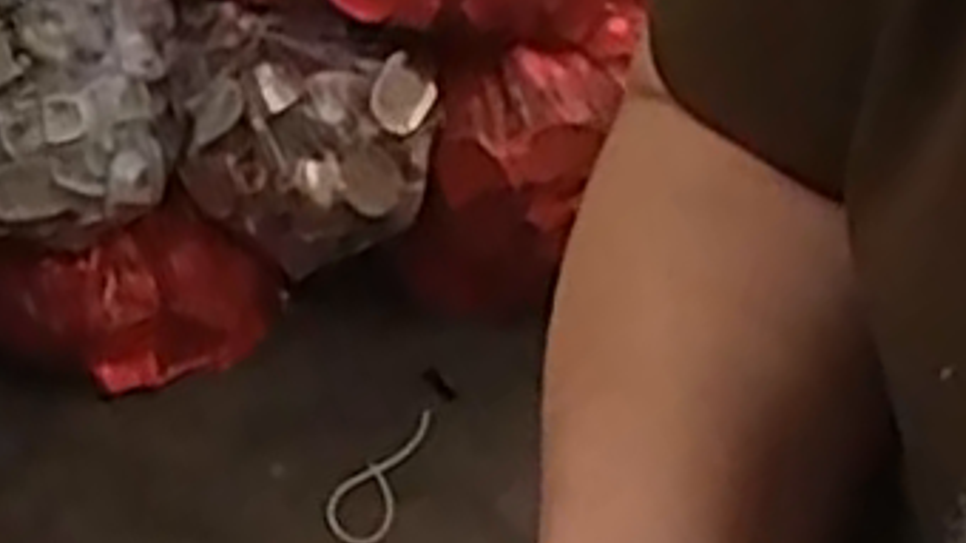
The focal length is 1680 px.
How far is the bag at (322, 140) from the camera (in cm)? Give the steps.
Endpoints: (294, 6), (294, 281)
True size ≈ 20.2 cm
Size in pixels = 281 - 6 = 275 px
Distance = focal length × true size / size in pixels = 1680 × 20.2 / 275 = 123.4 cm
